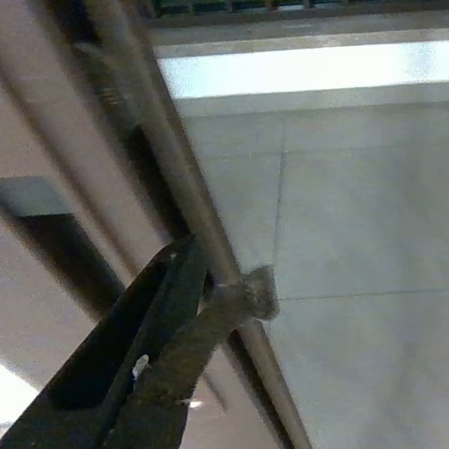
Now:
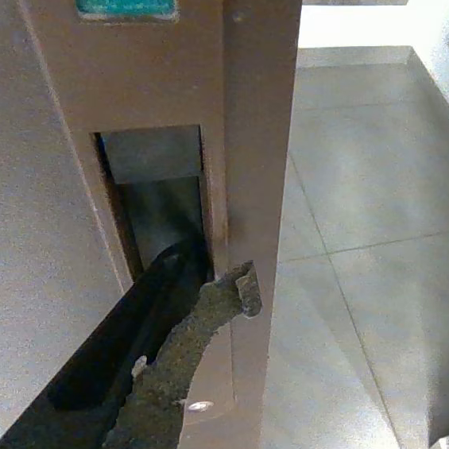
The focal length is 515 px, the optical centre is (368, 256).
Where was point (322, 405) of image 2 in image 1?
out of view
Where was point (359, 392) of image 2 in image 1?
out of view
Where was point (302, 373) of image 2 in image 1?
[448, 402]
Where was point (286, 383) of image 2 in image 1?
[430, 409]
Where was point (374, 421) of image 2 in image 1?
out of view
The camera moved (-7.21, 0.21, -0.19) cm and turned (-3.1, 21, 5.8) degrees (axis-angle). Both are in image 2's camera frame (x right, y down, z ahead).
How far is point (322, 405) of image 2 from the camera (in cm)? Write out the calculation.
Match in image 1: out of view, so can't triangulate
Estimated depth ≈ 117.1 cm
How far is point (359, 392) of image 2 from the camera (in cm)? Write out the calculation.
Match in image 1: out of view, so can't triangulate
Estimated depth ≈ 120.5 cm
